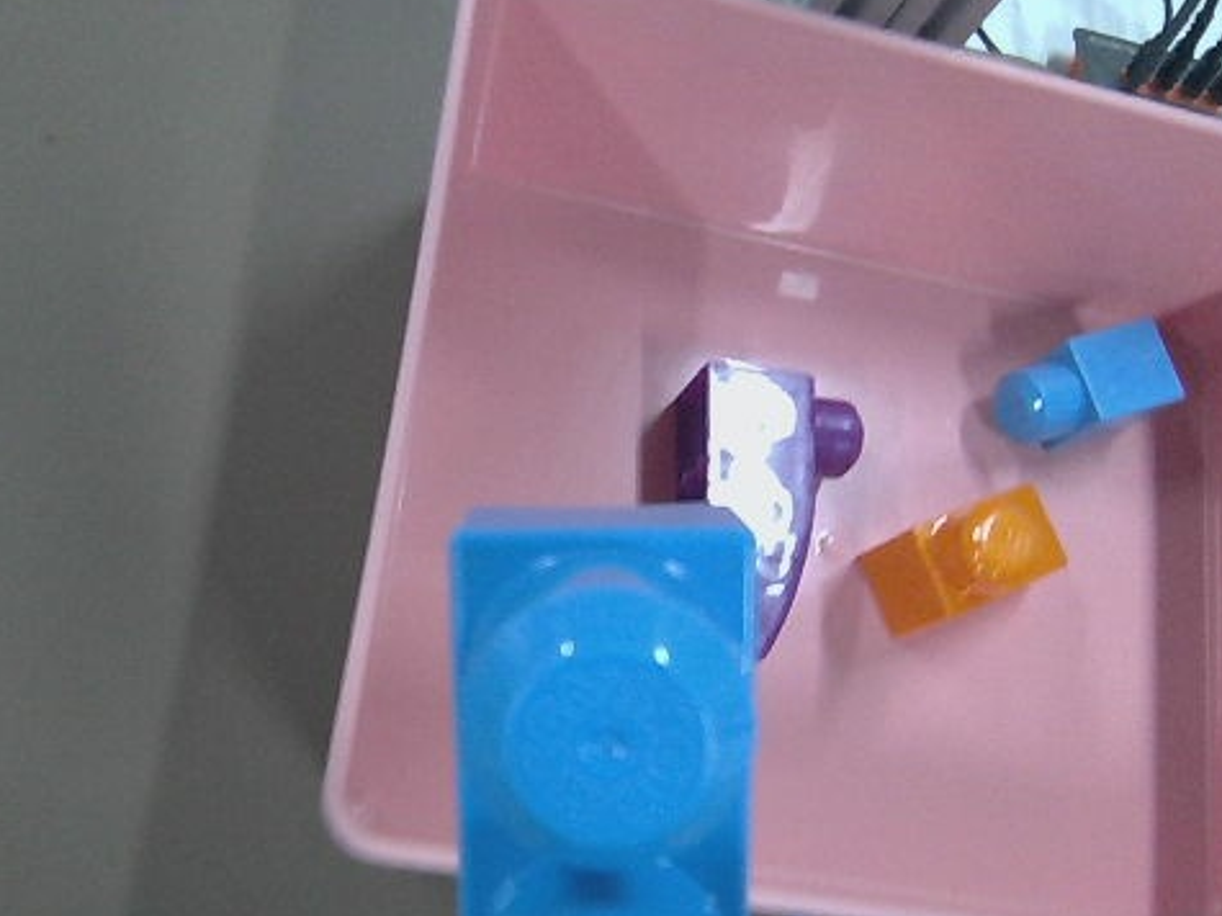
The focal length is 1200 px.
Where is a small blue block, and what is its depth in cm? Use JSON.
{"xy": [603, 629], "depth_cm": 11.0}
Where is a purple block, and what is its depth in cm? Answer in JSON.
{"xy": [757, 441], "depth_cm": 38.9}
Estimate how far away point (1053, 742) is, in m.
0.42
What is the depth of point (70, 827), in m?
0.35
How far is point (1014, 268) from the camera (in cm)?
44.1
